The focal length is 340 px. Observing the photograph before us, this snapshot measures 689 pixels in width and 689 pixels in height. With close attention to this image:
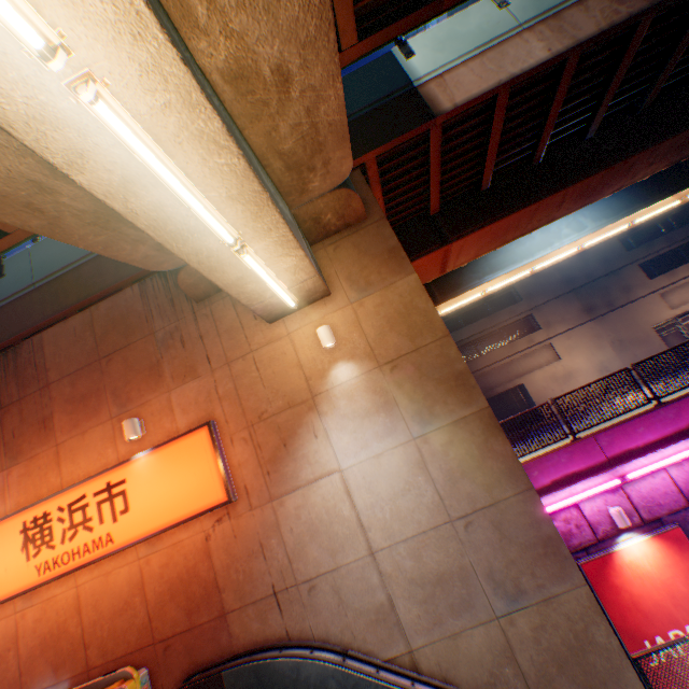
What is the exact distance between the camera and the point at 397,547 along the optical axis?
605 cm

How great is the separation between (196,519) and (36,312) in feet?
23.6

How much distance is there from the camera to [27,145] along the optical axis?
2854 millimetres

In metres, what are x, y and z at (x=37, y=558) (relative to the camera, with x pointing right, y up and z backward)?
(-6.40, -4.45, -7.18)

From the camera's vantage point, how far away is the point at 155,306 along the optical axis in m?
8.34

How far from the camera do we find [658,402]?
9.77 m

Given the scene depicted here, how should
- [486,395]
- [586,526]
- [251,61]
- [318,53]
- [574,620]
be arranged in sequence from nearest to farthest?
[251,61]
[318,53]
[574,620]
[586,526]
[486,395]

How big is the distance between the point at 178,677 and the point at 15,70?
8.89m

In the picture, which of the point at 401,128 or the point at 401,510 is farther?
the point at 401,128

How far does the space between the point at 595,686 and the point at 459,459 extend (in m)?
3.59

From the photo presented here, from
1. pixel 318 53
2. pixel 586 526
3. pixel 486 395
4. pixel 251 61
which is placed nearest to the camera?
pixel 251 61

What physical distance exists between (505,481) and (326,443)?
3.26 meters

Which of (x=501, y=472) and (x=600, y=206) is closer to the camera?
(x=501, y=472)

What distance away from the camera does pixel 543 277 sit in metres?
31.1

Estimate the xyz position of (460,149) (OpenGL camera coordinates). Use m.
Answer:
(3.23, 5.46, -9.62)

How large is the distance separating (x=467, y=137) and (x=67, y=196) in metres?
9.28

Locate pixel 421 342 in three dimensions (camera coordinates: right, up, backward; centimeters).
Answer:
(153, 3, -684)

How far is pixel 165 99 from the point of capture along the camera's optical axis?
295cm

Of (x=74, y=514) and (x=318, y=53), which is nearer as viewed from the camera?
(x=318, y=53)

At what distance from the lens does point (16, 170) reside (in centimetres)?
355

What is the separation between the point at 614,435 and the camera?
9.45 metres

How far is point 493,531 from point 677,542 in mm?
6538

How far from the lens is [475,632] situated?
554cm
